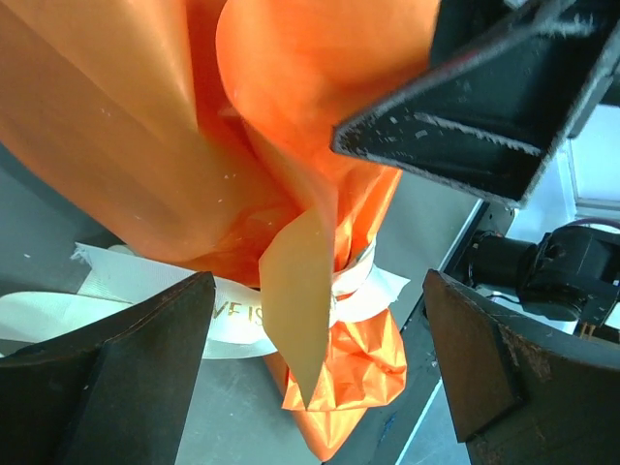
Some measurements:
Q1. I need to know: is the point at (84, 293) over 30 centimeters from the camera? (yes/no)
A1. No

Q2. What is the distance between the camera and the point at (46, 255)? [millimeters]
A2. 179

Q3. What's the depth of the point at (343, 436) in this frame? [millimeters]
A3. 287

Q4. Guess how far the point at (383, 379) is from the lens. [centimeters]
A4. 27.5

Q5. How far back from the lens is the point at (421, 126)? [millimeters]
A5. 147

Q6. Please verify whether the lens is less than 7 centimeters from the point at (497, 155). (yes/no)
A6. No

